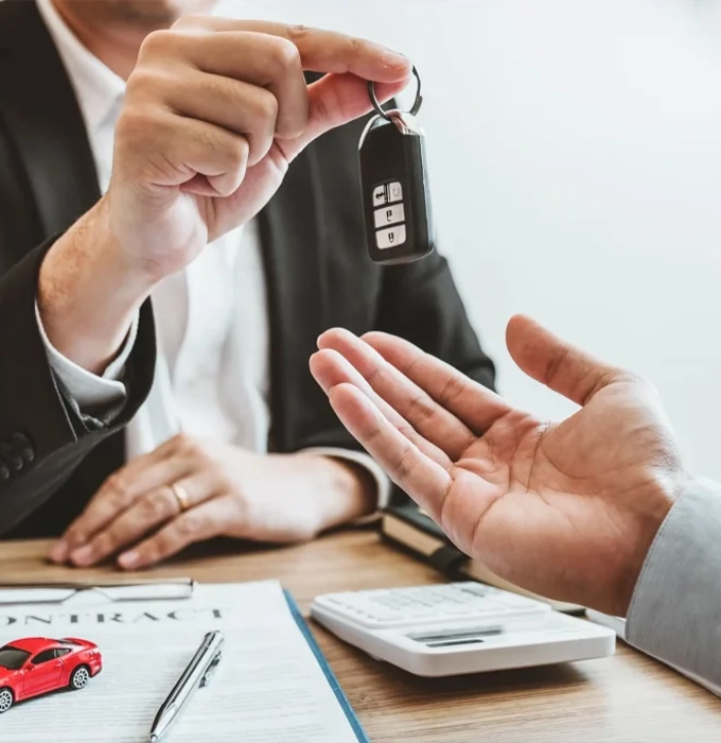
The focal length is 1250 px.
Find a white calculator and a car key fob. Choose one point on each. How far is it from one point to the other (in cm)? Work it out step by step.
White calculator: pixel (459, 628), depth: about 60.3 cm
Car key fob: pixel (396, 188), depth: about 63.4 cm
Gap across the image: about 22.0 cm
Depth gap = 63.4 - 60.3 = 3.1 cm
Distance = sqrt(gap across the image^2 + depth gap^2) = sqrt(22.0^2 + 3.1^2) = 22.2 cm
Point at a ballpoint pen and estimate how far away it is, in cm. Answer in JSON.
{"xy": [188, 684], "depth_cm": 53.7}
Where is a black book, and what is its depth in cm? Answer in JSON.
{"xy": [444, 550], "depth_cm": 75.9}
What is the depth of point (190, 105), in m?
0.631
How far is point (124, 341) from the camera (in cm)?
80.7
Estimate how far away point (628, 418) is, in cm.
58.9
